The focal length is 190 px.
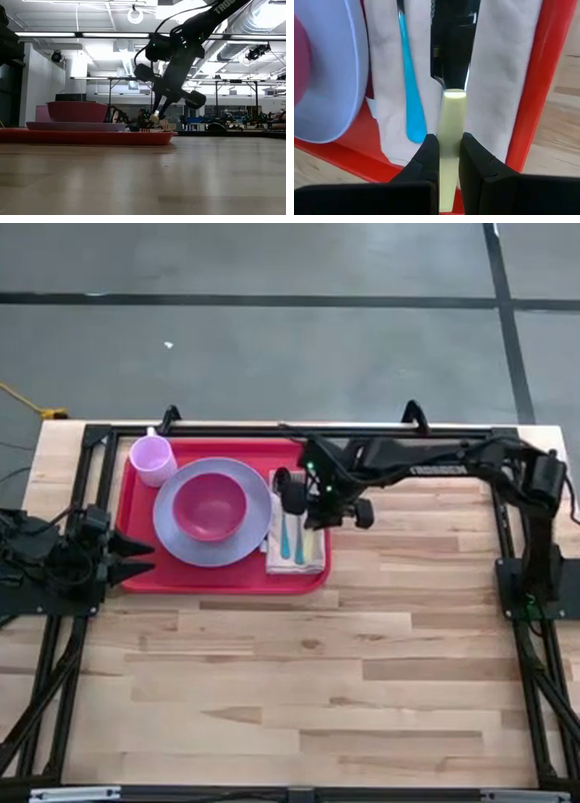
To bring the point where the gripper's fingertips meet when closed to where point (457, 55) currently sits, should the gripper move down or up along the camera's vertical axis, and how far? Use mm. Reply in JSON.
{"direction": "up", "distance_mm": 43}

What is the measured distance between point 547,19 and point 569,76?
0.044 m

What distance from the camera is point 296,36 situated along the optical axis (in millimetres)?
152

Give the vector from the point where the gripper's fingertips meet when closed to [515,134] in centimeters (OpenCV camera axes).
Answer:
(4.6, -0.2, 1.9)

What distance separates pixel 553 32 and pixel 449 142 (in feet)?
0.246

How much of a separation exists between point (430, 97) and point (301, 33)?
0.125 metres

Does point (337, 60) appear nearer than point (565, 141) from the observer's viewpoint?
No

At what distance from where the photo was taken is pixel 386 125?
0.604 feet

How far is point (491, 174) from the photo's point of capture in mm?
62

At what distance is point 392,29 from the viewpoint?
0.142m

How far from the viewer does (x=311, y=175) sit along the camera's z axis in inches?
14.40

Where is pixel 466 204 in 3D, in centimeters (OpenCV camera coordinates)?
(1.2, 3.9, 7.8)

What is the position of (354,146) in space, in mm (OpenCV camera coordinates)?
(-109, 52, 252)

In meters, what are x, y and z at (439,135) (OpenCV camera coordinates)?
(0.001, 0.014, 0.099)

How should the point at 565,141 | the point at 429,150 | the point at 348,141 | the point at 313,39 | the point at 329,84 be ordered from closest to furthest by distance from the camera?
the point at 429,150, the point at 565,141, the point at 313,39, the point at 329,84, the point at 348,141

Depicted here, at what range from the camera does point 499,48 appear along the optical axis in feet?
0.380

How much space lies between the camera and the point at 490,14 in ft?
0.367

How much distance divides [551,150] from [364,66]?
15.4 centimetres

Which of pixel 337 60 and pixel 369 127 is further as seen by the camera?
pixel 369 127

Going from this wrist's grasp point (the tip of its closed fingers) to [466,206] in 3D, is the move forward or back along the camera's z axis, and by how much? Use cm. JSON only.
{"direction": "back", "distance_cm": 3.1}

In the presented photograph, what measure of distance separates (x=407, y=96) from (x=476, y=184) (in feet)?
0.368

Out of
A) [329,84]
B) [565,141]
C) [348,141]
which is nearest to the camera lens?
[565,141]

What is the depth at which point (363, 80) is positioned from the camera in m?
0.149

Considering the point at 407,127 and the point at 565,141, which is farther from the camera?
the point at 407,127

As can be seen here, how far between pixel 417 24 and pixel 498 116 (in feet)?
0.277

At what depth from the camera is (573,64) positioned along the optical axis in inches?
4.66

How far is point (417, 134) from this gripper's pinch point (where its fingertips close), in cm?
7.4
